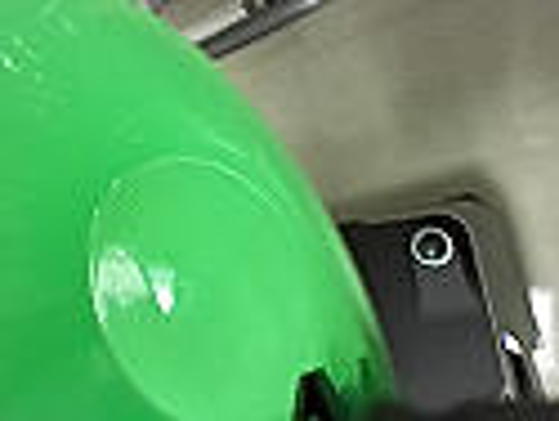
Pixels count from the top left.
Question: The surface at [543, 356] to the surface at [24, 91], how far? In cm, please.
Answer: 89.8

Question: How far does the surface at [24, 91] lie from the point of view of this shot? In cm, please.
Answer: 15.3

Question: Depth to the surface at [176, 42], please. In cm, please.
Answer: 11.7

Question: Distance of the surface at [55, 297] relative to the surface at [248, 73]? In cm, please.
Answer: 109.5

Question: How far does the camera sit from the surface at [55, 297]? In cm, please.
Answer: 18.4

